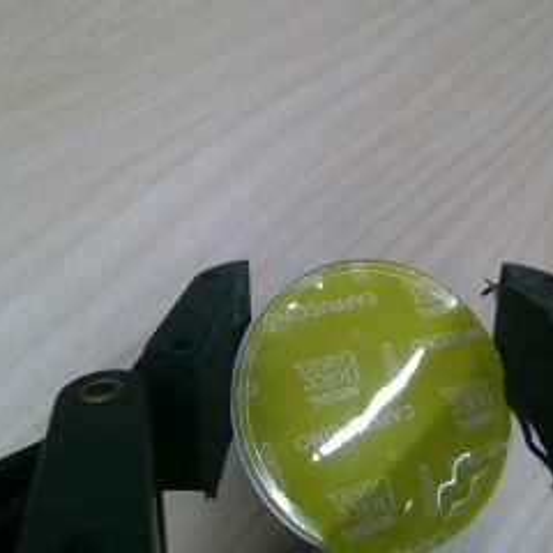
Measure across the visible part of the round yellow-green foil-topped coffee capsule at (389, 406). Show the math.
True size ≈ 4.4 cm
Endpoints: (233, 406), (505, 406)
Size in pixels = 505 - 233 = 272 px
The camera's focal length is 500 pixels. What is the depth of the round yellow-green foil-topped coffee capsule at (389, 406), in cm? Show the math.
Distance from the camera = focal length * true size / size in pixels = 500 * 4.4 / 272 = 8.1 cm
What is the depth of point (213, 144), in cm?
16.5
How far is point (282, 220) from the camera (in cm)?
15.6
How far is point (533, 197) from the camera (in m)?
0.18
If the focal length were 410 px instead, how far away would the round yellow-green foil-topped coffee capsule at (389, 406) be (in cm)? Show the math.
Distance from the camera = focal length * true size / size in pixels = 410 * 4.4 / 272 = 6.6 cm
